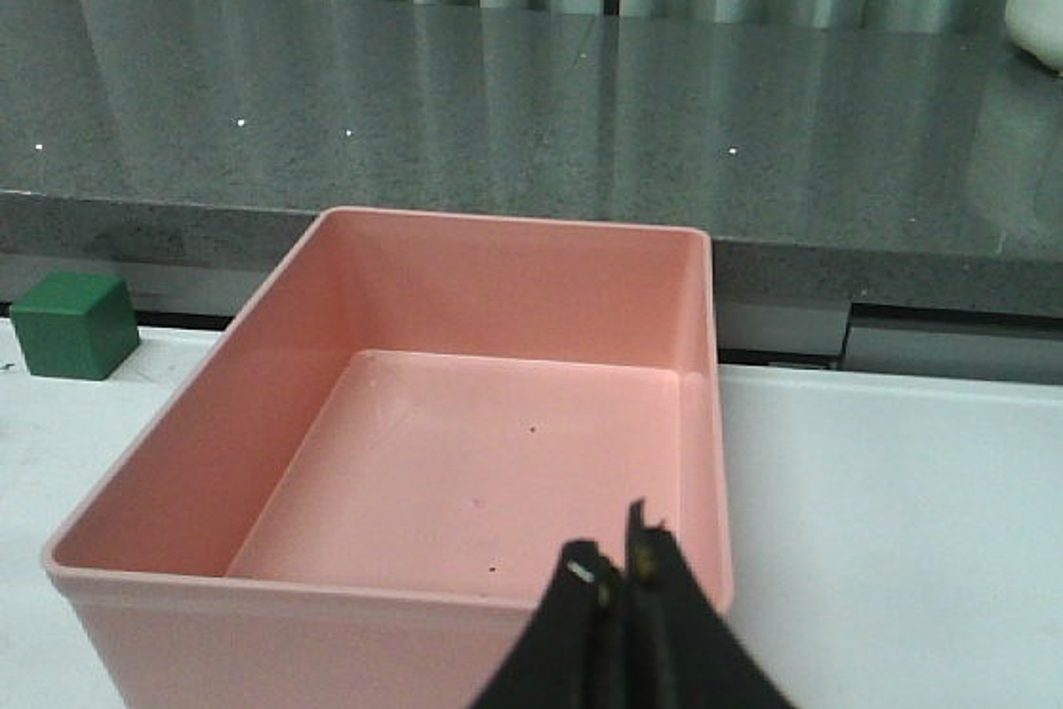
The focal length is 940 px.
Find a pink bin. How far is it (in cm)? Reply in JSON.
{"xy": [315, 555], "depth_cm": 46.6}
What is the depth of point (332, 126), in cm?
73.7
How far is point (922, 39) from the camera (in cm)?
104.8
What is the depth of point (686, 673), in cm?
8.2
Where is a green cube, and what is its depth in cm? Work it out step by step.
Position in the image: (73, 321)
Opposite edges: (74, 273), (74, 378)
Size in pixels = 378 - 273 = 105 px
Physical size: about 6.8 cm
Distance from the camera = focal length * physical size / size in pixels = 940 * 6.8 / 105 = 60.9 cm
